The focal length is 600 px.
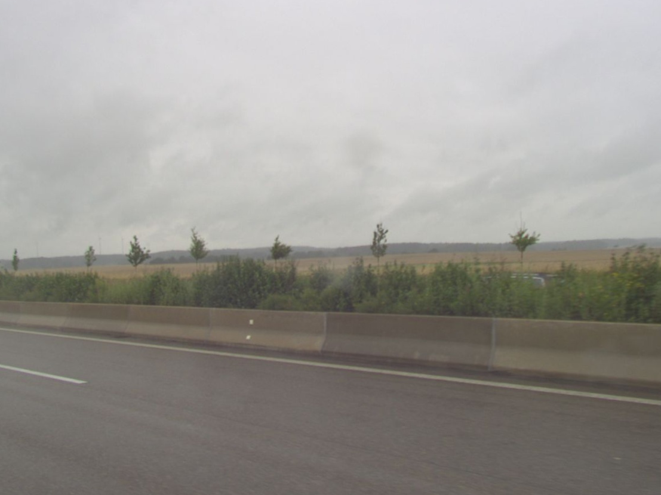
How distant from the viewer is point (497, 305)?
33.6 feet

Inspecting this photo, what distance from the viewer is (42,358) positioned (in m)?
11.4

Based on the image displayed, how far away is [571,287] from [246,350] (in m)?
6.68

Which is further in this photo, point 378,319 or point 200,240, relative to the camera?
point 200,240

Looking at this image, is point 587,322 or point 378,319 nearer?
point 587,322

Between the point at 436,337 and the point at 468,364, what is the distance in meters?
0.76

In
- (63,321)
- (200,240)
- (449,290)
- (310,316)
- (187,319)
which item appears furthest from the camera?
(200,240)

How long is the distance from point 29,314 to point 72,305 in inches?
119

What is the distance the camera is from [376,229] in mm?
42966

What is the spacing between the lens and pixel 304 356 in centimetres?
1196

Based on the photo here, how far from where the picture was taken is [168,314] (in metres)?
15.1

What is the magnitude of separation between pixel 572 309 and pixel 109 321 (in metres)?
12.5

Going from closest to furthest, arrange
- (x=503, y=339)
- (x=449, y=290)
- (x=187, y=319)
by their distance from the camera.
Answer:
1. (x=503, y=339)
2. (x=449, y=290)
3. (x=187, y=319)

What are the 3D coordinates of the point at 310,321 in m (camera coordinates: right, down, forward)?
(-0.42, 1.49, 12.23)

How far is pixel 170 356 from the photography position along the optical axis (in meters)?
11.5

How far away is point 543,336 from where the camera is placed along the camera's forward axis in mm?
9410

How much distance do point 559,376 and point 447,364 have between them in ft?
5.90

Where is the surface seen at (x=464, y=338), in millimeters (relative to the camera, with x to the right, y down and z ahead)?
(2210, 1483, 10097)

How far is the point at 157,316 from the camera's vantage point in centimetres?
1536

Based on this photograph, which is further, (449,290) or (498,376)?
(449,290)

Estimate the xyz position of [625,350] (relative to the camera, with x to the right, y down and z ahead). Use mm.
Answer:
(4134, 1415, 8693)

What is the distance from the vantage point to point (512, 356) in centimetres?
956

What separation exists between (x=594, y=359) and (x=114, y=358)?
8489 mm
